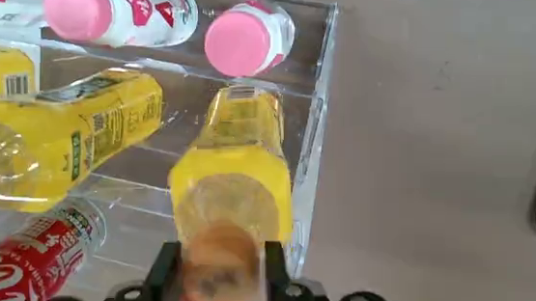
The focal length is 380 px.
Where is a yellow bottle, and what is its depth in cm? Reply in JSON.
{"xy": [19, 149], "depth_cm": 18.6}
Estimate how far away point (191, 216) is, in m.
0.16
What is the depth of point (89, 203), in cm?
28.7
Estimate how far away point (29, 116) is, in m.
0.20
